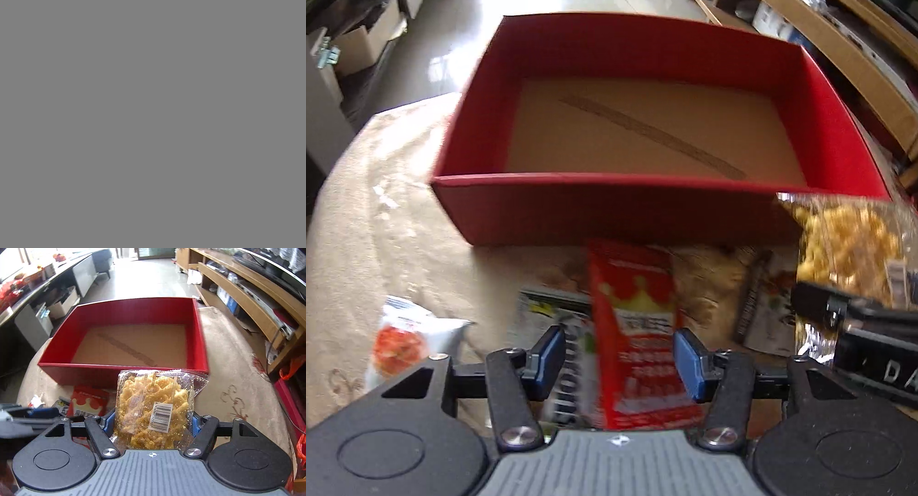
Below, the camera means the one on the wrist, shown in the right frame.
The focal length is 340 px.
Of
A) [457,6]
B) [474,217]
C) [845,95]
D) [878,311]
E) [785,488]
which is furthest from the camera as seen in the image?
[457,6]

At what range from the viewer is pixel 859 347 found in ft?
0.261

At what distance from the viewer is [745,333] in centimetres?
19.5

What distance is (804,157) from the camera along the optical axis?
25.2 centimetres

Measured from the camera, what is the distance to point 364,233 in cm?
20.1

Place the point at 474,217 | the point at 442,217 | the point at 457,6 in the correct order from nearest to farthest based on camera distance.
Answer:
the point at 474,217 < the point at 442,217 < the point at 457,6

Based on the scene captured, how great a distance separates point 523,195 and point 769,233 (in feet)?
0.492

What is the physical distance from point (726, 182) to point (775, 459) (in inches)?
5.22

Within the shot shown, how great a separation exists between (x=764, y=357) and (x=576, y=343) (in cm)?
11.6

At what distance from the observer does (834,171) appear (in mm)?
221

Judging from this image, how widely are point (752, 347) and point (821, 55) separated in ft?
2.162

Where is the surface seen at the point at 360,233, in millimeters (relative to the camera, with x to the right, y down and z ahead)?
(-185, -12, 201)

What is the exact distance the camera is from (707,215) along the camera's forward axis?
18.0 cm

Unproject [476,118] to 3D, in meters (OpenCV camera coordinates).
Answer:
(-0.085, -0.081, 0.191)

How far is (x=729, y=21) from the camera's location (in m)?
0.690

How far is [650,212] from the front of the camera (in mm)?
176

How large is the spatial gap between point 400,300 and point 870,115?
2.782ft

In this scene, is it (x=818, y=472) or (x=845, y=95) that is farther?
(x=845, y=95)

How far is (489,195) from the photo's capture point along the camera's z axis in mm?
155

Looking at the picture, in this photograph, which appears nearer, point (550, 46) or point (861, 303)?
point (861, 303)

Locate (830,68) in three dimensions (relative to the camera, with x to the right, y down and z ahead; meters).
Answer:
(0.465, -0.390, 0.545)

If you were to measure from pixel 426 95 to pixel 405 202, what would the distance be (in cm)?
60.4
